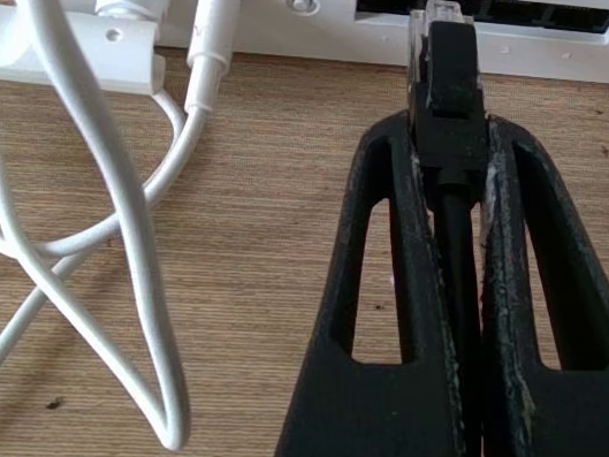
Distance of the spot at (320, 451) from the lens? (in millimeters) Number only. 75
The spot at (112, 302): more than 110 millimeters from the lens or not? yes
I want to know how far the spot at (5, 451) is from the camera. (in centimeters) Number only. 13.5
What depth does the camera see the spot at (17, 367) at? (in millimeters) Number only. 140
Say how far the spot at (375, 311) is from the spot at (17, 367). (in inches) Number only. 2.5
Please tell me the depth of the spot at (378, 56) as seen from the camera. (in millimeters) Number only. 162
